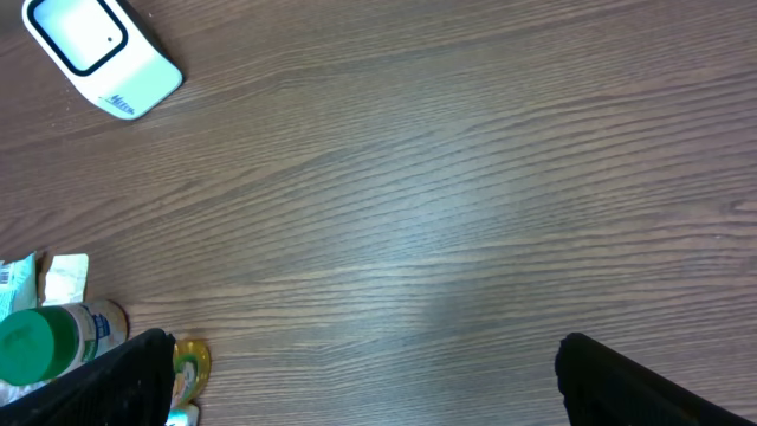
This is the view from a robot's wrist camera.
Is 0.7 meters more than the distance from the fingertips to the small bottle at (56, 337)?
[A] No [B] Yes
B
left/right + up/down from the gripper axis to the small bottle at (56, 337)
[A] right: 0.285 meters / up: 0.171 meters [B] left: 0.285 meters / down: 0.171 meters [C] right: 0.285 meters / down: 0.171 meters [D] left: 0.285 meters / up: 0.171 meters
B
